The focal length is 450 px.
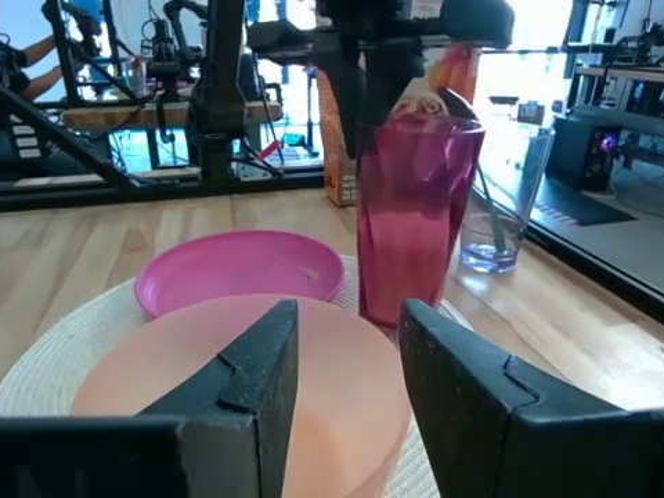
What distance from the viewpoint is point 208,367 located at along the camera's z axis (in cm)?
7.0

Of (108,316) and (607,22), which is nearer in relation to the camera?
(108,316)

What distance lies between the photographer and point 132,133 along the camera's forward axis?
187.3 cm

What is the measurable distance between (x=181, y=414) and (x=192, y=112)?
67.8 centimetres

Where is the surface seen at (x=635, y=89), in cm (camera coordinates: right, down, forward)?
(228.8, -120.4, 343.9)

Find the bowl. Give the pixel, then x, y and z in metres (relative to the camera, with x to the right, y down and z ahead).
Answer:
(335, 394), at (0.002, 0.093, 0.287)

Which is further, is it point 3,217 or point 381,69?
point 3,217

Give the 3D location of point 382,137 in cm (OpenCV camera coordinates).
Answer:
(3.2, -7.0, 28.6)

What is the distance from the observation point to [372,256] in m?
0.32

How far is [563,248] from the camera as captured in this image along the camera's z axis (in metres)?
0.52

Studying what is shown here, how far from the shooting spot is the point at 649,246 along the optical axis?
8.277 feet

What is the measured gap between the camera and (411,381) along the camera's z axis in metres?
0.10

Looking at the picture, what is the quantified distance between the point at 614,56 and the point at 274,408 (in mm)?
4275

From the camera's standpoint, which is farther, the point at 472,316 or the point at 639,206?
the point at 639,206

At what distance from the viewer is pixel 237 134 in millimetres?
691

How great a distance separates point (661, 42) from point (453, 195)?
13.012 ft

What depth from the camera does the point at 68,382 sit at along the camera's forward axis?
32.6 cm

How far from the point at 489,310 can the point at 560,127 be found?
3.59 metres
